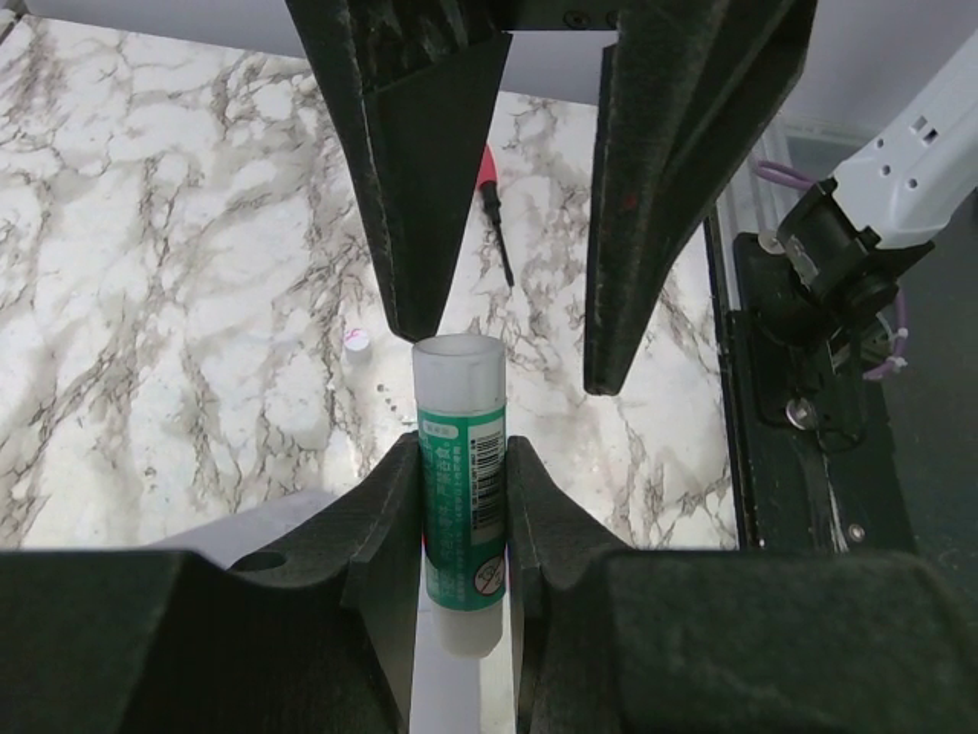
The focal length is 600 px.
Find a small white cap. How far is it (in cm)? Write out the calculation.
Position in the image: (466, 633)
Edges: (435, 631), (501, 628)
Size in pixels = √((501 - 435)² + (631 - 628)²) = 66 px
True size ≈ 1.6 cm
Distance from the camera = focal length · true size / size in pixels = 600 · 1.6 / 66 = 14.5 cm
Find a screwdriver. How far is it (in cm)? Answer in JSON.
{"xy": [491, 194], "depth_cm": 55.3}
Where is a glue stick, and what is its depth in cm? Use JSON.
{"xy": [460, 367], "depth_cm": 12.0}
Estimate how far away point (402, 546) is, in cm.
10.7
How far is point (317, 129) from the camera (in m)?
0.583
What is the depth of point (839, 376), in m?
0.496
